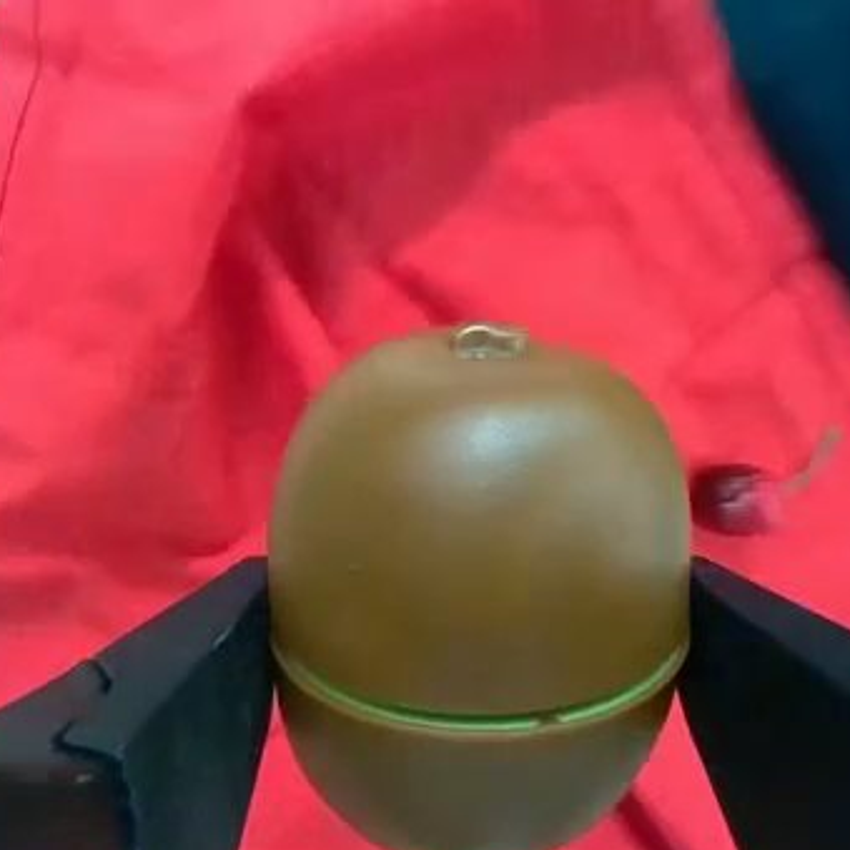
1. How much left-right adjustment before the fingers are lined up with the red cloth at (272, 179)?
A) right: 1.7 in
B) left: 1.7 in
B) left: 1.7 in
2. The smooth brown egg-shaped toy fruit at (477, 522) is the target. How far do I shift sideways and vertically to align?
A) left: 0.1 in and down: 0.9 in
B) left: 0.1 in and up: 0.9 in
B) left: 0.1 in and up: 0.9 in
3. How far should I advance the hand so its fingertips are level with the red cloth?
A) 1.7 in
B) 2.5 in
C) 3.9 in
D) 1.1 in
C) 3.9 in
4. Relative to the claw's center line in the wrist camera, how far up or down is the red cloth?
A) down: 2.1 in
B) up: 2.1 in
B) up: 2.1 in
